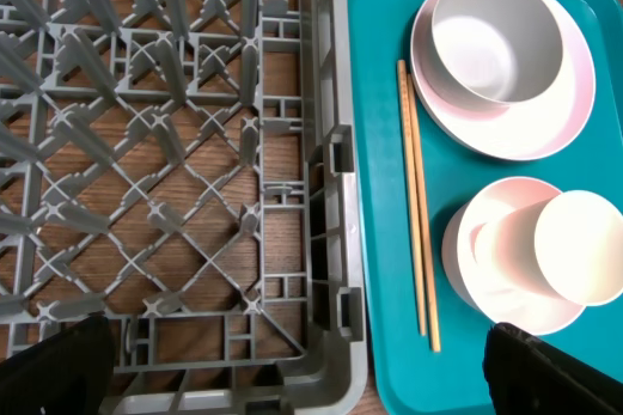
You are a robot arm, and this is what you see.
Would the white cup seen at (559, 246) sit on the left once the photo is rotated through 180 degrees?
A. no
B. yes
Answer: B
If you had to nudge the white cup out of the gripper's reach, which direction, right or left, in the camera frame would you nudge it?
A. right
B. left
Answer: A
